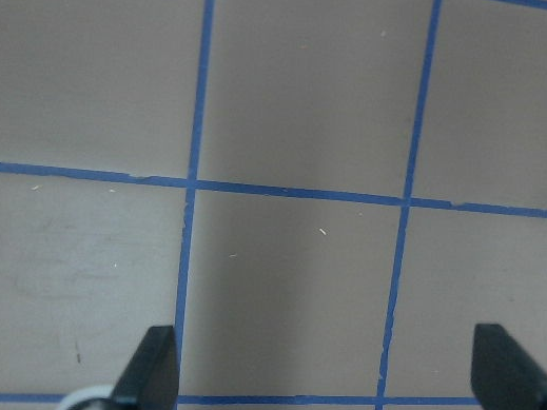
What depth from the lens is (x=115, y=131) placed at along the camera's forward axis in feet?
1.66

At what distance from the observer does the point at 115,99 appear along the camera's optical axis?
504mm

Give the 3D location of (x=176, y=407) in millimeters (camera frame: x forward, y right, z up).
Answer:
(545, -108, -225)

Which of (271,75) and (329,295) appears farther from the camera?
(329,295)

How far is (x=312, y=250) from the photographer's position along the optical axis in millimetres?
547

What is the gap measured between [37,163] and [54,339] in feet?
0.60

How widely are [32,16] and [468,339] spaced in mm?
590

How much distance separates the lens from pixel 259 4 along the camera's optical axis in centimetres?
51.2

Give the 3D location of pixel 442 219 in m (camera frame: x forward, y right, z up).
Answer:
(0.564, 0.195, -0.017)

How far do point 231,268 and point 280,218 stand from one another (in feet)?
0.25

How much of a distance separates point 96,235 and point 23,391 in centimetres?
18.3

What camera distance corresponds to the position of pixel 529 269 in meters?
0.59

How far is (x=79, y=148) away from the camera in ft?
1.65

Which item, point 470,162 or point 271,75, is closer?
point 271,75

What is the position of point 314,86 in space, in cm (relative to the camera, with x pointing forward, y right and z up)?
(52.9, 4.4, 12.6)

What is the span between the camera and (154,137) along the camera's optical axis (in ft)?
1.68

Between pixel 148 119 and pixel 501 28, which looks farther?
pixel 501 28

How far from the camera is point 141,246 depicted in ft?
1.71

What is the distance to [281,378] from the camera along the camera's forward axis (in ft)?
1.83

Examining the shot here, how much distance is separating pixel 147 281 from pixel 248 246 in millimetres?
114

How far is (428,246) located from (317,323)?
15.6 cm
